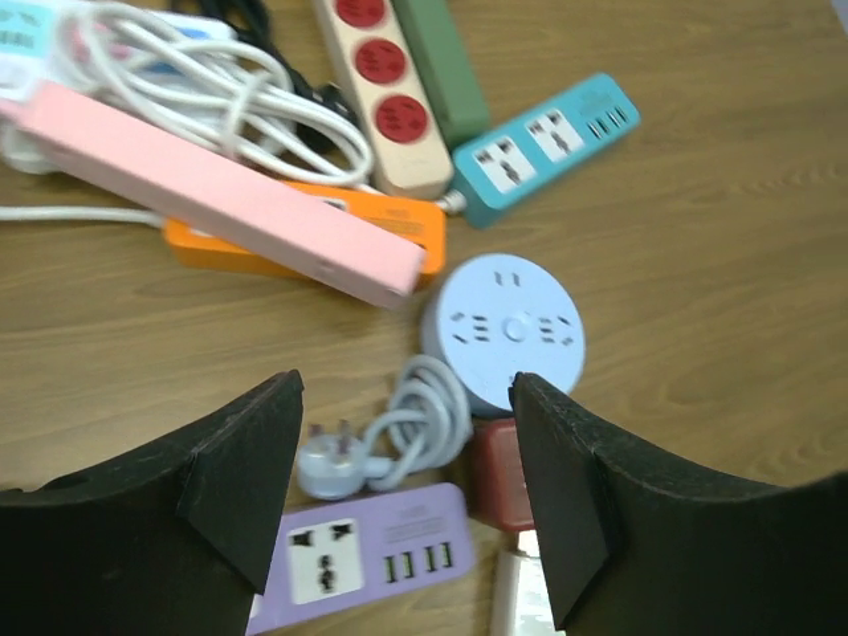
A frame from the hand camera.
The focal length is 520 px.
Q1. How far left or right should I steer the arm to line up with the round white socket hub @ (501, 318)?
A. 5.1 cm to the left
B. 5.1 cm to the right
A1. B

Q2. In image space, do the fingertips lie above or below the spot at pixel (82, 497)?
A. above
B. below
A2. A

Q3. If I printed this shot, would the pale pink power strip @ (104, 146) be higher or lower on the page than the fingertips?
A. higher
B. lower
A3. A

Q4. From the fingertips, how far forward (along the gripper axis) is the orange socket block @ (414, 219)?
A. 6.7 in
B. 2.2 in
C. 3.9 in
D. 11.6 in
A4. A

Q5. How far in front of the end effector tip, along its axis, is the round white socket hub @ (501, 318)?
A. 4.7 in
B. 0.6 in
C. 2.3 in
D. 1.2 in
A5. A

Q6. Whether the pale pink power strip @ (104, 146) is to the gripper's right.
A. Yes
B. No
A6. B

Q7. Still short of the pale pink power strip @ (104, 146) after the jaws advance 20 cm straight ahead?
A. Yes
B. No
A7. B

